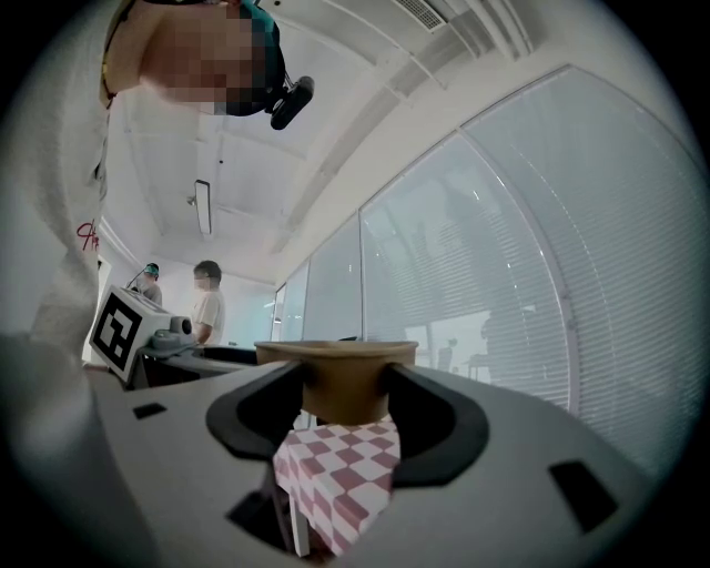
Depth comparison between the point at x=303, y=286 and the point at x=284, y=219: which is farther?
The point at x=284, y=219
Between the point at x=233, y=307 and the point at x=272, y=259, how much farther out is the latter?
Approximately 0.79 m
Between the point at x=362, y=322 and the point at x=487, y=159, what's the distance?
Approximately 1.30 m
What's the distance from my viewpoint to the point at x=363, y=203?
Approximately 1.52 m
